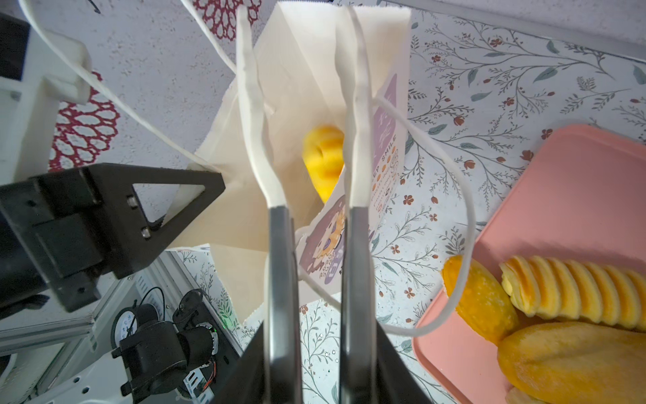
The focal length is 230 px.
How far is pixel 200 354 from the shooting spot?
0.384 metres

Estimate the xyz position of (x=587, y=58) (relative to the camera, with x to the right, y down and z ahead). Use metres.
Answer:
(0.398, -0.192, 0.336)

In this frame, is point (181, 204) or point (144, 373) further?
point (144, 373)

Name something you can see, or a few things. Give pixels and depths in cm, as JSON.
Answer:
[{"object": "ridged roll", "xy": [573, 290], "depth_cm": 24.4}, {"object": "long loaf", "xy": [573, 360], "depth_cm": 21.1}, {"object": "round bun", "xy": [478, 297], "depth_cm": 26.6}, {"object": "bag", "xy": [307, 70], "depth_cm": 21.8}]

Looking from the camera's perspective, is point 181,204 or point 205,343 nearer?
point 181,204

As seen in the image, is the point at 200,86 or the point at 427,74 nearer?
the point at 427,74

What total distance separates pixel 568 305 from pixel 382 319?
0.213m

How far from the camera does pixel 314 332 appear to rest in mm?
377

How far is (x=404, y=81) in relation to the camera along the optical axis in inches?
7.25

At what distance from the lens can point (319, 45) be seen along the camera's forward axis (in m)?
0.194

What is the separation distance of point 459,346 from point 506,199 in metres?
0.201

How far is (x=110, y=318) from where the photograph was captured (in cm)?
55.0

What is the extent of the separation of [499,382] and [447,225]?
0.190 meters

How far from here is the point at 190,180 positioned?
6.74 inches

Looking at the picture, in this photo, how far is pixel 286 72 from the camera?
20.7 cm

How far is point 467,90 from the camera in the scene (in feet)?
1.262

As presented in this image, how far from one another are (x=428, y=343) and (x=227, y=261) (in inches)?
11.70

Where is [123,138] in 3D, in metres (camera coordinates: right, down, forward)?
(-0.383, -0.105, 0.437)
